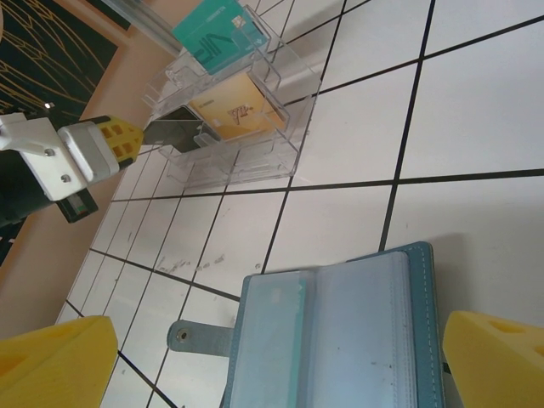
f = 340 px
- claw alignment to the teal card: left by 4.9cm; up by 7.8cm
